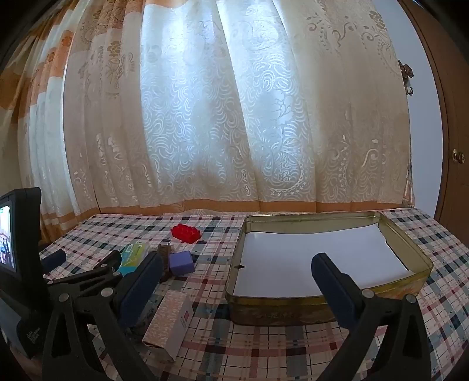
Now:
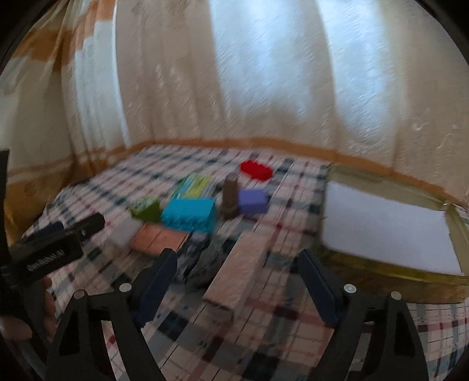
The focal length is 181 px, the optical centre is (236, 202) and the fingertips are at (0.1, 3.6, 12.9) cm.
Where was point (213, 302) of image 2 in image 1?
[149, 344]
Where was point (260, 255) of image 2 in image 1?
[181, 307]
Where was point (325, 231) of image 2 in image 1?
[237, 281]
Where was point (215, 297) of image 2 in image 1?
[149, 340]
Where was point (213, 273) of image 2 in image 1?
[149, 324]
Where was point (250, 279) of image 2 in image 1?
[174, 326]
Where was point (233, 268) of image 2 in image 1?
[161, 319]
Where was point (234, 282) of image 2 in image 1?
[163, 329]
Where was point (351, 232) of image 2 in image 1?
[267, 274]
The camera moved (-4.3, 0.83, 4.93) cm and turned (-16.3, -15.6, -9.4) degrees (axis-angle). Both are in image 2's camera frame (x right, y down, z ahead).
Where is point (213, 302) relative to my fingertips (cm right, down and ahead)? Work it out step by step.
Match in image 1: (149, 344)
Lens distortion: too large to triangulate
Depth by eye ≈ 11.1 cm
Right of the camera ≈ -1.6 cm
Down from the camera ≈ 7.0 cm
From the fingertips = (right, down, depth) − fingertips = (-1.6, 7.0, 11.1) − (0.1, 3.6, 12.9) = (-1.7, 3.4, -1.8) cm
Between the fingers? no
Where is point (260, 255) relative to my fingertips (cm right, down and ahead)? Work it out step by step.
Match in image 1: (181, 307)
Lens distortion: too large to triangulate
Depth by eye ≈ 14.4 cm
Right of the camera ≈ 1.9 cm
Down from the camera ≈ 4.4 cm
From the fingertips = (right, down, depth) − fingertips = (1.9, 4.4, 14.4) − (0.1, 3.6, 12.9) = (1.8, 0.8, 1.5) cm
Between the fingers? maybe
